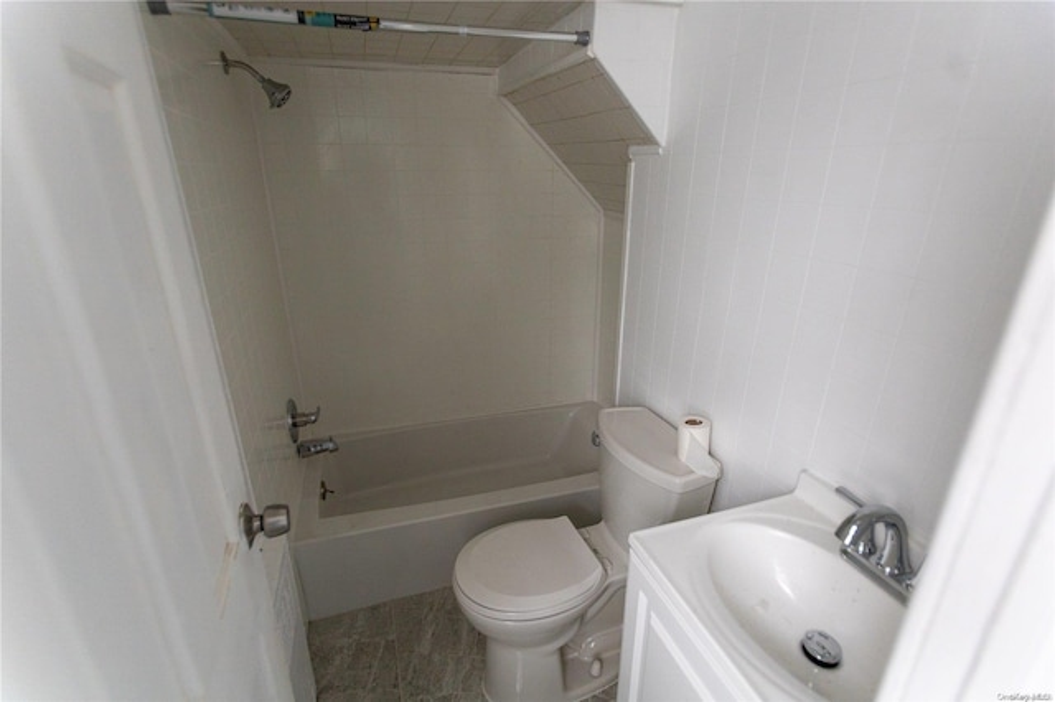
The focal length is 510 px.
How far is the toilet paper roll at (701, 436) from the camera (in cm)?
135.4
